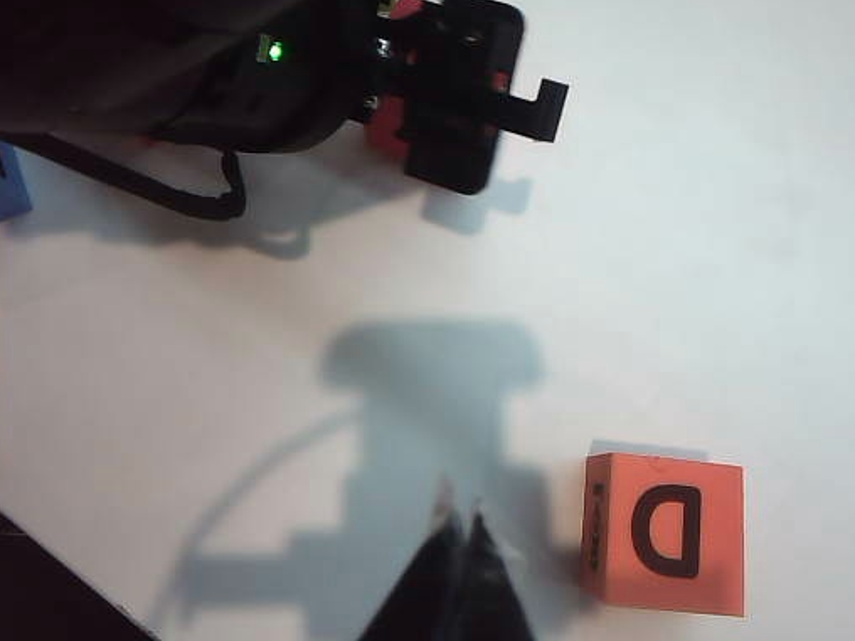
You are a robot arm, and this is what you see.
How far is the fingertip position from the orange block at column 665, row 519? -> That's about 7.9in.
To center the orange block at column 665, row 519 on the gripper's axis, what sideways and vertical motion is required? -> Move the gripper 2.1in right and 5.9in down.
